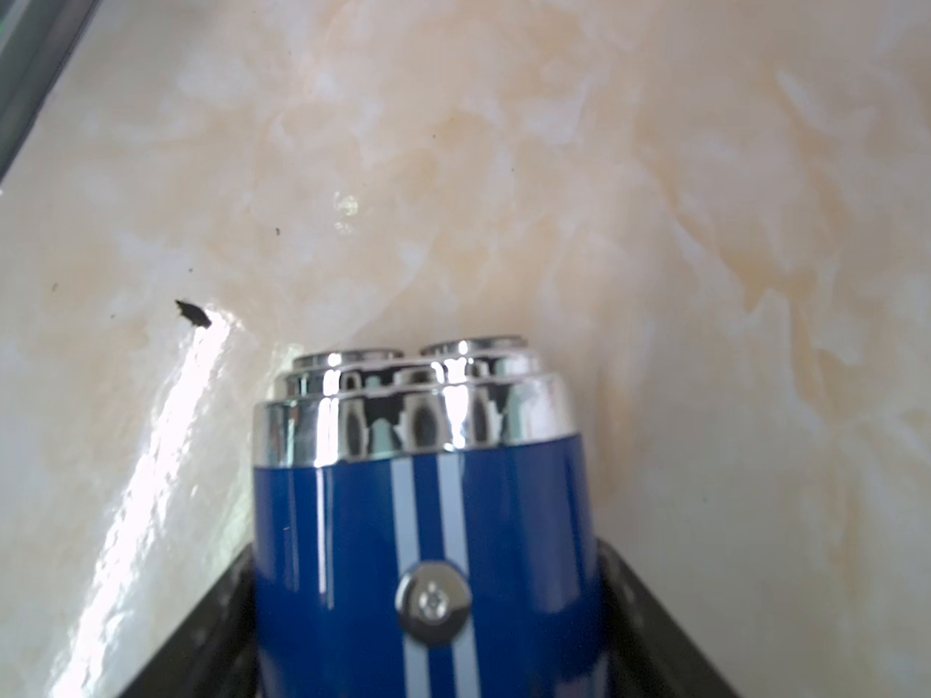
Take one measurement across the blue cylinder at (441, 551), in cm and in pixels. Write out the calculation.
Real size ≈ 4.9 cm
Endpoints: (255, 560), (595, 544)
Apparent size = √((595 - 255)² + (560 - 544)²) = 340 px
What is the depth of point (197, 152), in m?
0.118
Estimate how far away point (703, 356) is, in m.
0.111
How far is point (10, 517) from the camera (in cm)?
10.0
